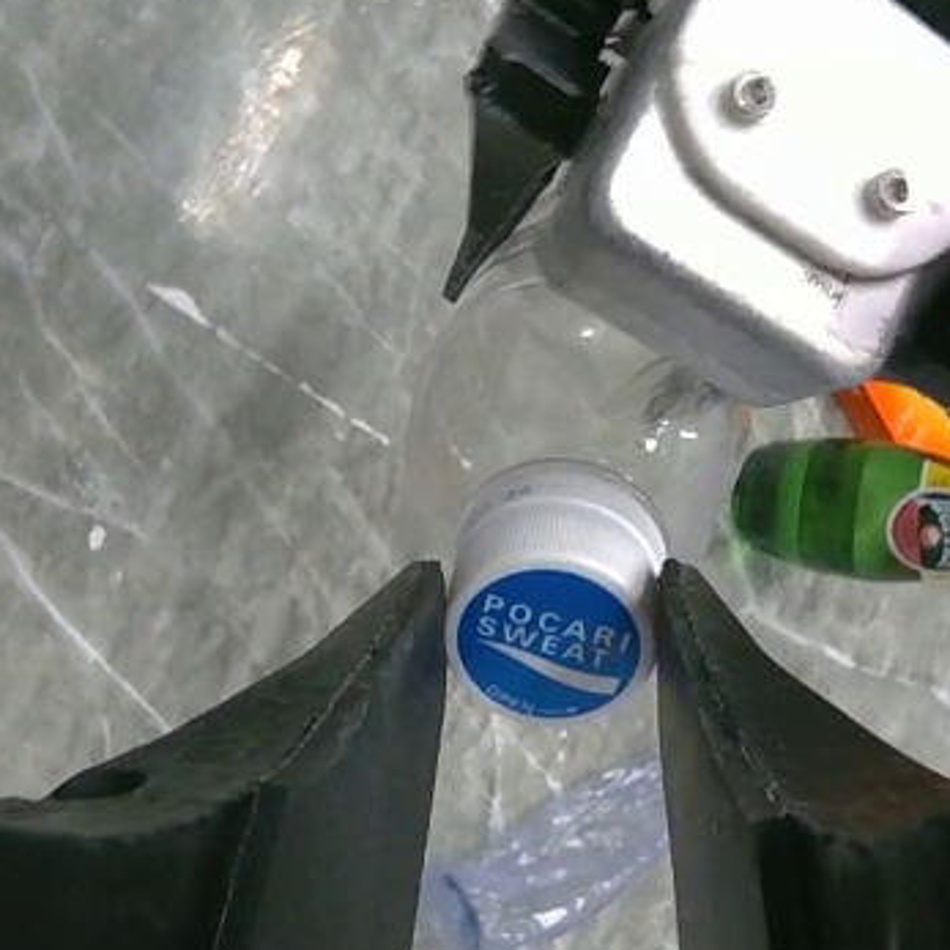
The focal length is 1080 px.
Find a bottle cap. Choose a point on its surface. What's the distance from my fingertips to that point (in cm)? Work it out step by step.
Where the fingertips would meet: pixel (548, 590), depth ~ 14.9 cm
Bottle cap: pixel (557, 537), depth ~ 13.8 cm
Ahead = object depth - fingertip depth = 13.8 - 14.9 = -1.1 cm
Right of the fingertips ~ 0.1 cm
Down from the fingertips ~ -0.8 cm
Distance = sqrt(ahead**2 + right**2 + down**2) = sqrt((-1.1)**2 + 0.1**2 + (-0.8)**2) = 1.4 cm
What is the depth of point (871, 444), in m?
0.51
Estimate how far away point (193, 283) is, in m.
0.39
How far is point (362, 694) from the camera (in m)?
0.10
